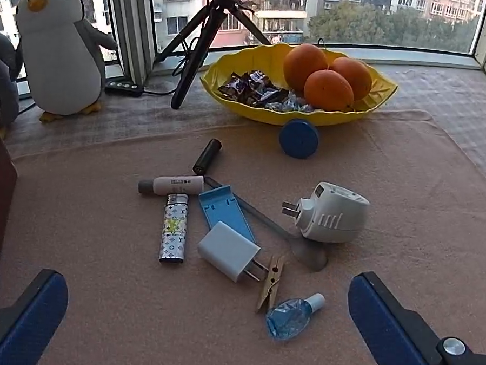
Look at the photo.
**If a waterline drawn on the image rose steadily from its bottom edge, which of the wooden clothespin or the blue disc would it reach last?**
the blue disc

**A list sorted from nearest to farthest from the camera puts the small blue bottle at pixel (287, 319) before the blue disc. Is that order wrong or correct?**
correct

